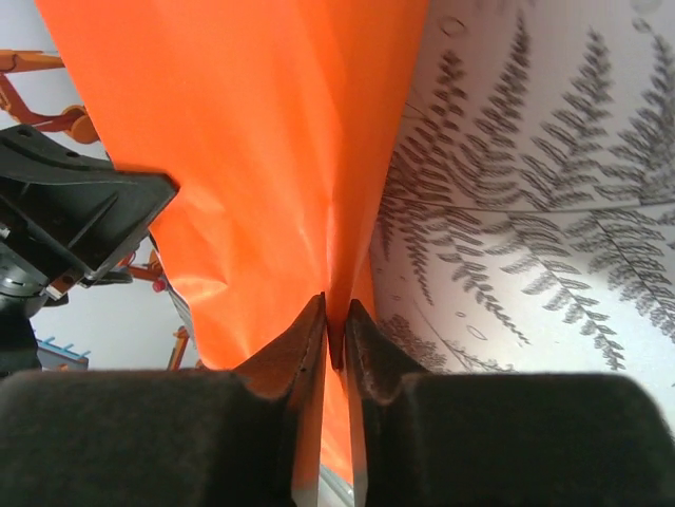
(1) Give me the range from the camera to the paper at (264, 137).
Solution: About 174 millimeters.
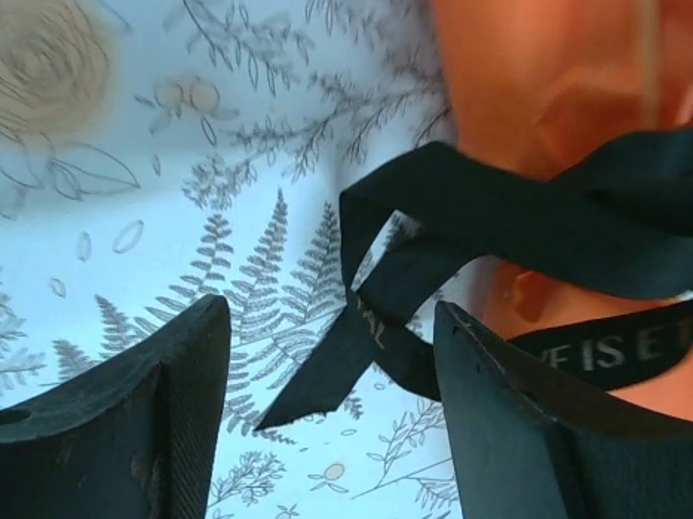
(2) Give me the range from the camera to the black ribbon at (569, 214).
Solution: About 147 millimeters.
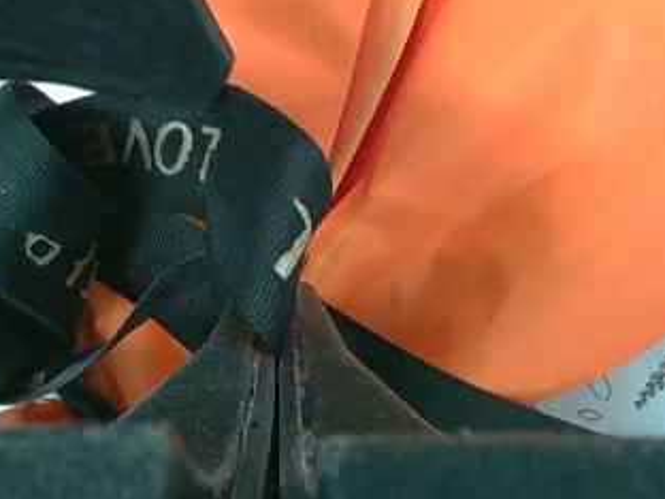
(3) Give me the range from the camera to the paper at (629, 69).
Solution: About 156 millimeters.
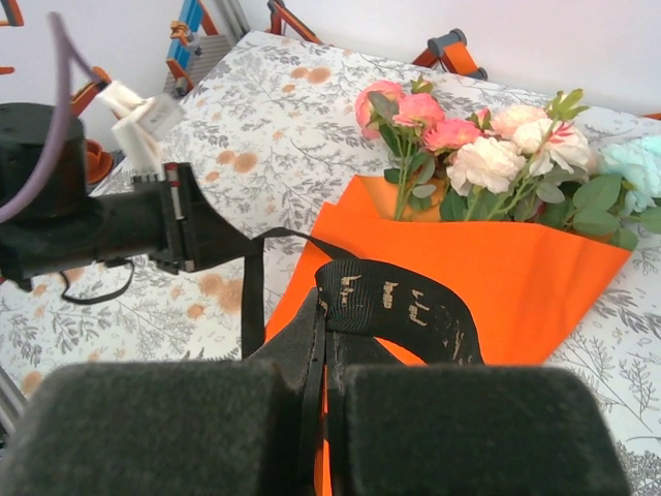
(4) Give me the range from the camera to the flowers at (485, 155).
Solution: About 403 millimeters.
